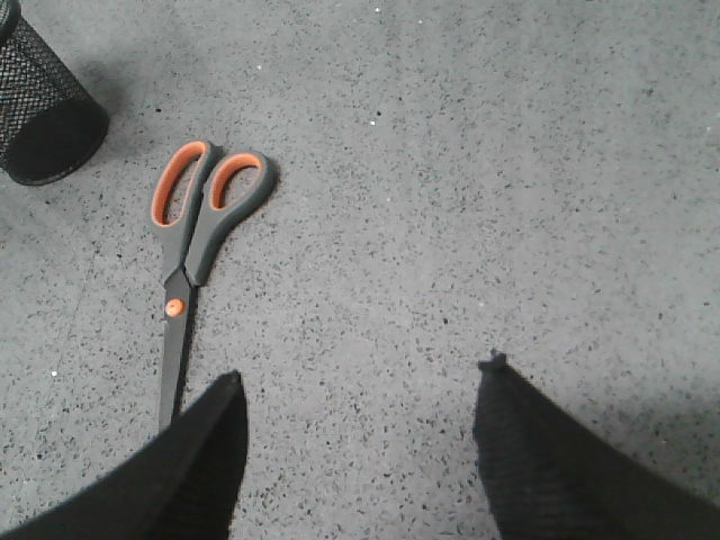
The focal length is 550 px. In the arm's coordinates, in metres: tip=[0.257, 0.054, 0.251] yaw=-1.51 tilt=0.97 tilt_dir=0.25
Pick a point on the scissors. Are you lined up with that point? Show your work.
Scissors: at (191, 239)
Spot straight below the gripper: (459, 512)
Gap right in the picture ≈ -0.139 m
Gap up in the picture ≈ 0.157 m
Picture right, in the arm's axes = (cos(yaw), sin(yaw)) = (cos(-1.51), sin(-1.51)) = (0.061, -0.998)
Picture up, in the arm's axes = (-sin(yaw), cos(yaw)) = (0.998, 0.061)
Move = gap right × picture right + gap up × picture up = -0.139 × (0.061, -0.998) + 0.157 × (0.998, 0.061) = (0.148, 0.148) m
Target = tip + move = (0.257, 0.054) + (0.148, 0.148) = (0.405, 0.202) m
Distance to move = √(0.148² + 0.148²) = 0.209 m
Lined up (within 0.02 m)? 0.209 ≥ 0.02, so no
